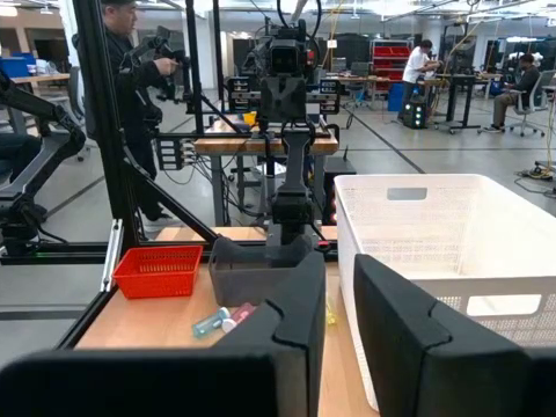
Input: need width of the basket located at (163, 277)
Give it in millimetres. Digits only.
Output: 154
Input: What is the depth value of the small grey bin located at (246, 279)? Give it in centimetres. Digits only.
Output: 65.5
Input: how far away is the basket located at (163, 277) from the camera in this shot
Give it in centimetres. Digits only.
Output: 68.1
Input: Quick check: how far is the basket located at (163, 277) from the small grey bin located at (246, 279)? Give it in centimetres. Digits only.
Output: 15.6
